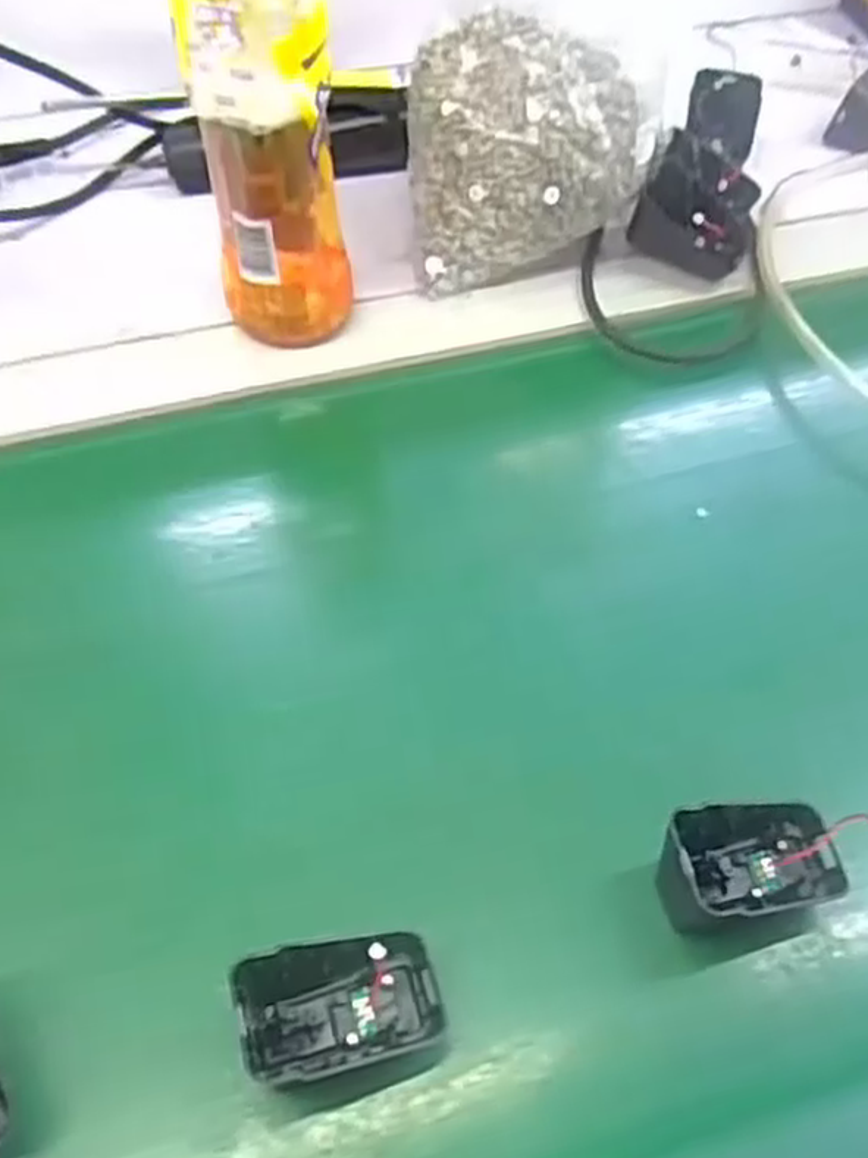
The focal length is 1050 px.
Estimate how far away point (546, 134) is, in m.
0.54
